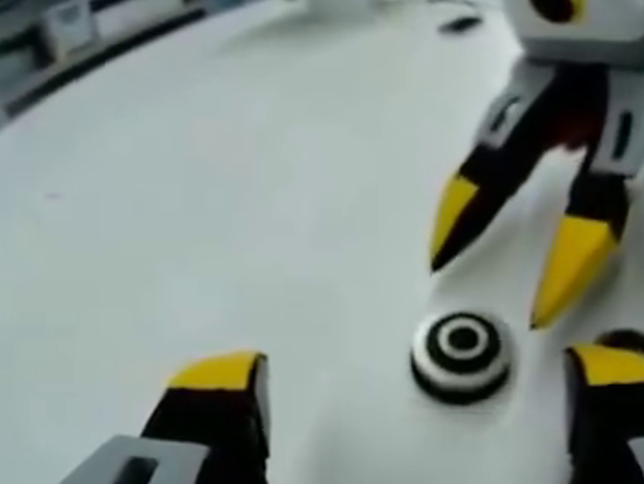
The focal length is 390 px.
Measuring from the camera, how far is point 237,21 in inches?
36.24

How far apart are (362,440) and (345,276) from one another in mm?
93

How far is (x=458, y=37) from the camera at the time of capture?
1.676ft

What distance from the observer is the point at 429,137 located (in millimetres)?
305

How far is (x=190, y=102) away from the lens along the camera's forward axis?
473 millimetres

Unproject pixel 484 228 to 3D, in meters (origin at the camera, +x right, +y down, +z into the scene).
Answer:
(0.084, -0.006, 0.191)

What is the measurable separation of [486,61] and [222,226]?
37.8 centimetres

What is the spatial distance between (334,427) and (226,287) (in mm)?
105

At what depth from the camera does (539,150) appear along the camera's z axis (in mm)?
185

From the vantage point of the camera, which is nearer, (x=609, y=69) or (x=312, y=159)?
(x=609, y=69)

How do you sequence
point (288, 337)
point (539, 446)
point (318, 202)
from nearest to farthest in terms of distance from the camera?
point (539, 446) → point (288, 337) → point (318, 202)

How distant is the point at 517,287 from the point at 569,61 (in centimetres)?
12.2

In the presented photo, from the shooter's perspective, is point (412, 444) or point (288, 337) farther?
point (288, 337)

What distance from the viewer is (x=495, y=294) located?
0.602 feet

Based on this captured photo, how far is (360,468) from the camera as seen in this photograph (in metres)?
0.138

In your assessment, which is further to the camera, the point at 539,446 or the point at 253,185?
the point at 253,185

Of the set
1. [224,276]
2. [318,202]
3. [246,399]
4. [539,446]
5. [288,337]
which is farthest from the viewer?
[318,202]

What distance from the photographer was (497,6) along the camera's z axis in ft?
2.232

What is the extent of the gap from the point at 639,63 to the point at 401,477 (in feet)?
0.684

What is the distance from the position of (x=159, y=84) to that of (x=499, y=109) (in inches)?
22.37

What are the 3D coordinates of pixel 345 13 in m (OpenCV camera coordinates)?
(0.032, -0.460, 0.703)

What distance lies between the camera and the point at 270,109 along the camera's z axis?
0.404 metres

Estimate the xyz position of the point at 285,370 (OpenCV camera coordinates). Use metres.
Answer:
(-0.019, 0.061, 0.179)
